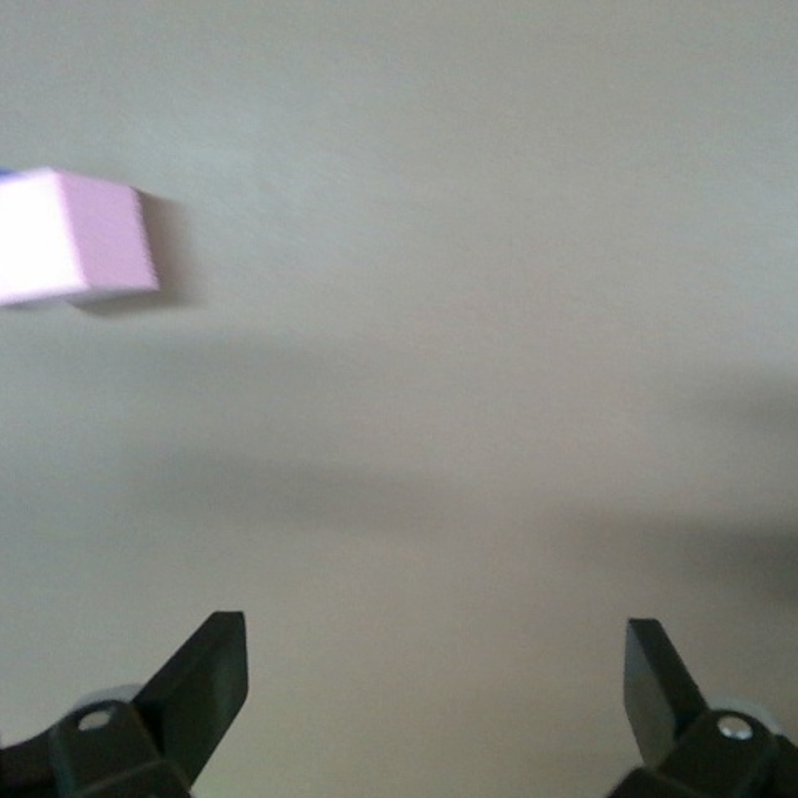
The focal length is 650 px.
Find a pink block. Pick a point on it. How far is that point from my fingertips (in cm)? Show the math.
Where the fingertips would meet: at (436, 649), depth ~ 16.4 cm
Pink block: at (49, 233), depth ~ 32.7 cm
Forward = object depth - fingertip depth = 32.7 - 16.4 = 16.3 cm
Right of the fingertips ~ -20.9 cm
Down from the fingertips ~ -15.1 cm
Distance = sqrt(forward**2 + right**2 + down**2) = sqrt(16.3**2 + (-20.9)**2 + (-15.1)**2) = 30.5 cm
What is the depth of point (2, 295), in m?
0.34
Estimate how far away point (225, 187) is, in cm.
37.2
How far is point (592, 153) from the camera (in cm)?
34.4
